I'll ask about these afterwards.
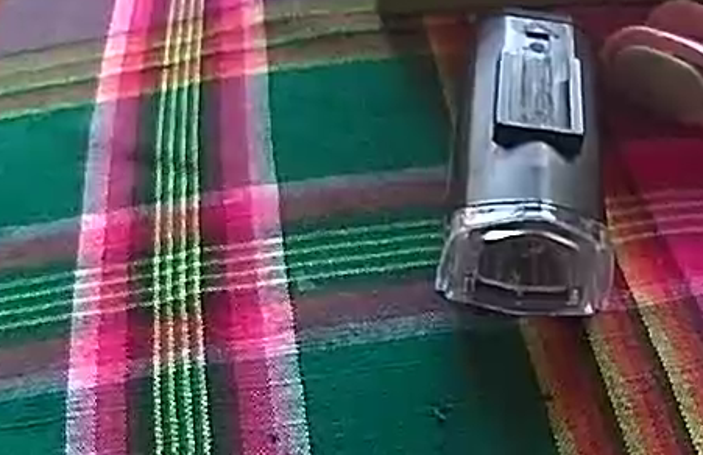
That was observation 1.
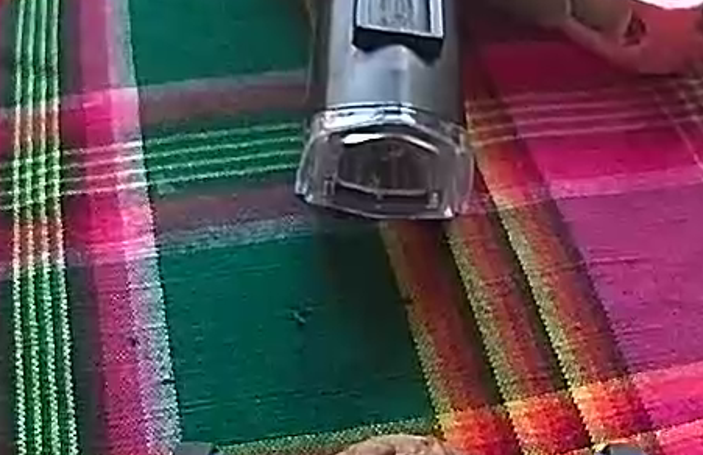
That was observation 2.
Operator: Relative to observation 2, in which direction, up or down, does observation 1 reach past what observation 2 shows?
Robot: up
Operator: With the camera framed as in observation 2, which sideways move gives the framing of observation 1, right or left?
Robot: left
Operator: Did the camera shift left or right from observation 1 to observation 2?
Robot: right
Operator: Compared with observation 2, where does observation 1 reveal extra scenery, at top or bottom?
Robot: top
